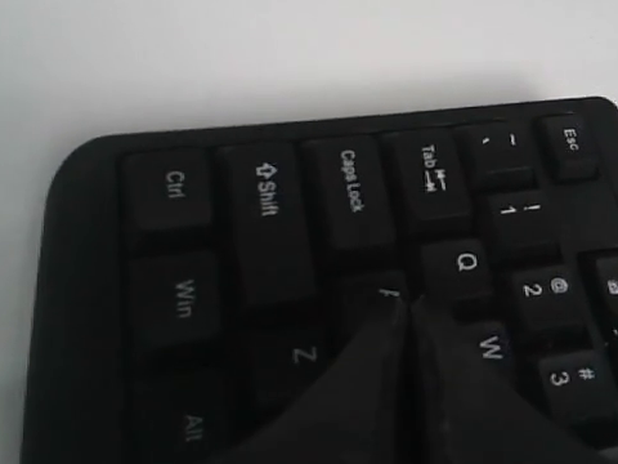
For pointing at the keyboard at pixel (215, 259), the required shift in the wrist image is up.
The along-axis distance from the fingertips to the keyboard works out to 1.5 centimetres.
Horizontally, the keyboard is offset from the gripper to the left.
